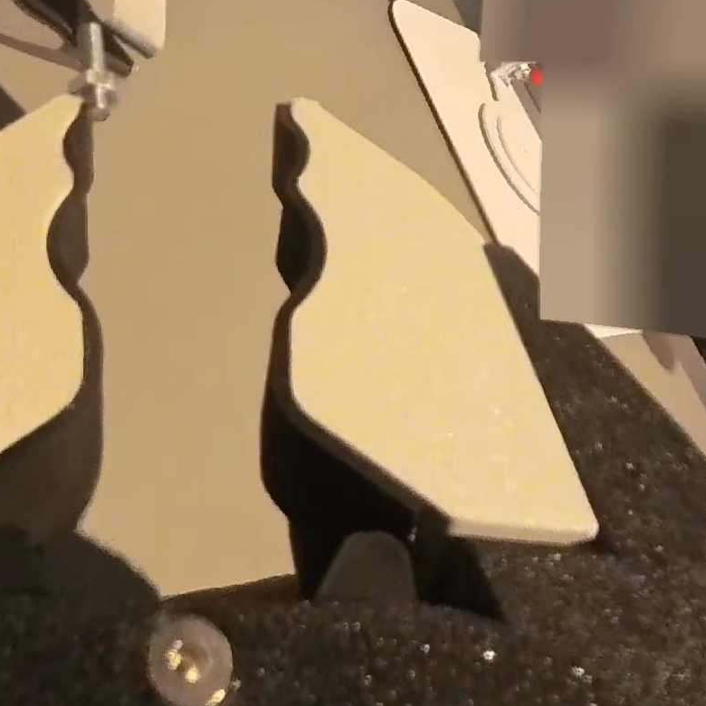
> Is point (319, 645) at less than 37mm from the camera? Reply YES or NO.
NO
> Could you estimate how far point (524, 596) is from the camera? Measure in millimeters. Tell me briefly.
Relative to the camera, point (524, 596) sits at a depth of 67mm.
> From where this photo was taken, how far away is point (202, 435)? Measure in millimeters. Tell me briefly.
Point (202, 435) has a depth from the camera of 212mm.
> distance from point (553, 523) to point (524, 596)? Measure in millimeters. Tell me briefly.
The straight-line distance between point (553, 523) and point (524, 596) is 8mm.
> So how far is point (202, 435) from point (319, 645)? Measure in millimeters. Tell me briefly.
The direct distance between point (202, 435) and point (319, 645) works out to 160mm.
